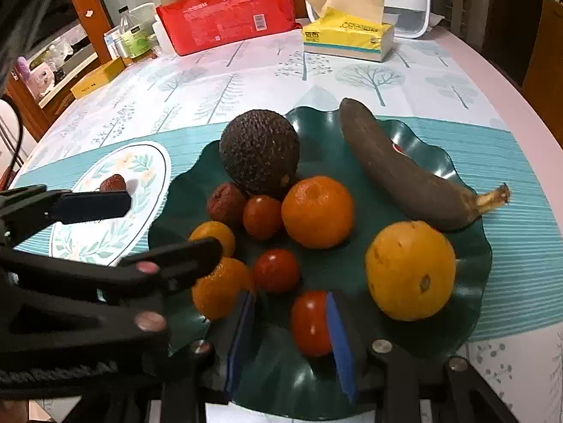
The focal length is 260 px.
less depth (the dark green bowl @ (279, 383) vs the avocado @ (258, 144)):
the dark green bowl
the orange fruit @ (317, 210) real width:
1.7 inches
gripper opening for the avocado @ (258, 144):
2.3 inches
